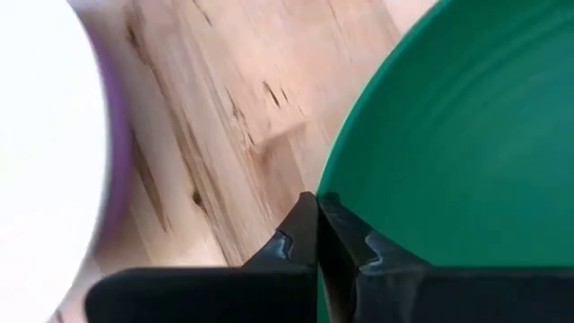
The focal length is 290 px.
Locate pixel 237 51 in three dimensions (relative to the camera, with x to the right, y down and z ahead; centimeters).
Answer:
(-2.6, -5.9, 15.4)

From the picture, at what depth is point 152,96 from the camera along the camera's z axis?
0.565 ft

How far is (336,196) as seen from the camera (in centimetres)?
10.2

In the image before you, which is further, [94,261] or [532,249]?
[94,261]

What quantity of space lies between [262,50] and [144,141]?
9.1cm

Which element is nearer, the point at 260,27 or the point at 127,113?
the point at 260,27

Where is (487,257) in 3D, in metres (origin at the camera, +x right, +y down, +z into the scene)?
(0.087, 0.041, 0.124)

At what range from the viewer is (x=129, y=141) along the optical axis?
165 millimetres

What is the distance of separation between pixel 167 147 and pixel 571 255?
201mm

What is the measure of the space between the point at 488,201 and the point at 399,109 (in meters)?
0.055

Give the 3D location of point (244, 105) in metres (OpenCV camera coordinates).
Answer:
(-0.022, -0.031, 0.155)

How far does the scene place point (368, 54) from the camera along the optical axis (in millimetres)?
134

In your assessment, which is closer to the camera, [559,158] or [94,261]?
[559,158]

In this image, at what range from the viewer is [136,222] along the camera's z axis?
183 millimetres

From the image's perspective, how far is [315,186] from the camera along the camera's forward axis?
0.147 m

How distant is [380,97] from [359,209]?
0.048m

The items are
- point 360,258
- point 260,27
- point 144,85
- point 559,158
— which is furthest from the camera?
point 144,85

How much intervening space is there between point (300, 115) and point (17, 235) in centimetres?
20.5

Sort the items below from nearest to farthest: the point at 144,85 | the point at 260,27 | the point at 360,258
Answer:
the point at 360,258 < the point at 260,27 < the point at 144,85

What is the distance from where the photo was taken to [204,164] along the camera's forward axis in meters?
0.165

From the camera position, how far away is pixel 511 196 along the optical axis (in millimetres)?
121

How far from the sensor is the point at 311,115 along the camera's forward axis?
0.475 ft

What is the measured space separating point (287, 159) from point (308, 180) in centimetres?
1.6
